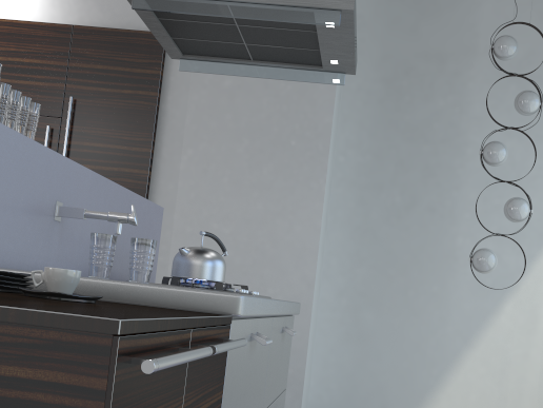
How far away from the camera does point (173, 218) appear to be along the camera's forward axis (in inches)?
230

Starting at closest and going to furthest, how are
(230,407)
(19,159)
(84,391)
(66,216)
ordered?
(84,391), (230,407), (19,159), (66,216)

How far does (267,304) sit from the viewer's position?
9.65 feet

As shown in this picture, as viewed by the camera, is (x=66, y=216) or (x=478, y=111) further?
(x=478, y=111)

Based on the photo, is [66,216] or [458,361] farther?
[458,361]

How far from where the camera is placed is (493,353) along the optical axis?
6403mm

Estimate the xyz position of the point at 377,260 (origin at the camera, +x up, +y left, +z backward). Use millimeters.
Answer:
(-401, -744, -6551)

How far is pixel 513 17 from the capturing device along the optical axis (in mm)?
6656

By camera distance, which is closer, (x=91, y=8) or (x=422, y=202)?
(x=91, y=8)

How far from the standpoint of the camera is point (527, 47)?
6621 mm

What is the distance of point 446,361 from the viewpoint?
6.43 metres

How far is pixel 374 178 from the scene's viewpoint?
6622 mm

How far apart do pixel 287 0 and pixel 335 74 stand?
0.96 metres

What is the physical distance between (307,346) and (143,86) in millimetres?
1912

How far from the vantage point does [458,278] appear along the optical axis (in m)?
6.48

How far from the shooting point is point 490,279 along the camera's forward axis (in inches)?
254

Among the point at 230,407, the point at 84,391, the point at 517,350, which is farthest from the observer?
the point at 517,350

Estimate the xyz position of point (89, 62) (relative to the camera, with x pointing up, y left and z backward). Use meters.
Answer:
(0.89, 1.15, -5.95)

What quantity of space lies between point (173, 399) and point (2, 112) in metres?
1.25

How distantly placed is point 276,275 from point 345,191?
1.15 metres

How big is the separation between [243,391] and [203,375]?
0.78 meters

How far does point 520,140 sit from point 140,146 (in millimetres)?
2653

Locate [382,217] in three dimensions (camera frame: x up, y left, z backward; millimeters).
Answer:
(-98, -784, -6586)
